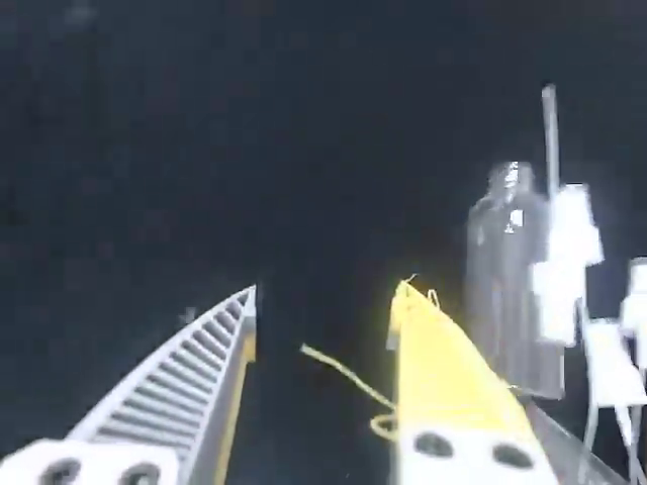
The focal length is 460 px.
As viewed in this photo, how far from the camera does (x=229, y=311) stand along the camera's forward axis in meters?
0.12

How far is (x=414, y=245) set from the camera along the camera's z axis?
0.776 ft

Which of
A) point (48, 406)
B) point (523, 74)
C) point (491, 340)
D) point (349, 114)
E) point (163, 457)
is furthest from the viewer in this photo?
point (523, 74)

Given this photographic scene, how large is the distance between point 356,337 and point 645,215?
194 millimetres

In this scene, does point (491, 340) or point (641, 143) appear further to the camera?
point (641, 143)

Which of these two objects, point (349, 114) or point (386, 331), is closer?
point (386, 331)

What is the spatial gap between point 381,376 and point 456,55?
0.20m

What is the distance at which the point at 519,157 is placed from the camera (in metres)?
0.27

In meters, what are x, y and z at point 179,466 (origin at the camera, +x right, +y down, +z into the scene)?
(-0.020, 0.035, 0.071)

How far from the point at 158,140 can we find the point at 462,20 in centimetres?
20.2

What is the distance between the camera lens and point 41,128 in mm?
214

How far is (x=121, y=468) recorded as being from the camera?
6.7cm

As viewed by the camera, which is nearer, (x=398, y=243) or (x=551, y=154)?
(x=398, y=243)

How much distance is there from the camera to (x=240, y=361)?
0.353 ft

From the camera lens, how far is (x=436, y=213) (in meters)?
0.24

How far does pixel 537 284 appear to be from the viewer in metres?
0.23

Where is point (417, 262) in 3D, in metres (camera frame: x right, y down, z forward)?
(0.054, 0.013, 0.234)

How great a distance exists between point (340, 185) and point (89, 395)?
0.15 m

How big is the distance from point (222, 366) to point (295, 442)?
0.388 feet

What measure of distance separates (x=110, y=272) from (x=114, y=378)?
0.147 ft

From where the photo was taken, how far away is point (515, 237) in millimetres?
236

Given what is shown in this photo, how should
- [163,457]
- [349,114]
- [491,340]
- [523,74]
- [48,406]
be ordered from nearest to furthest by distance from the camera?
1. [163,457]
2. [48,406]
3. [491,340]
4. [349,114]
5. [523,74]

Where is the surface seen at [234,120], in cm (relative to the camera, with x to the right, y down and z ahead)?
(-4.0, -5.9, 23.6)
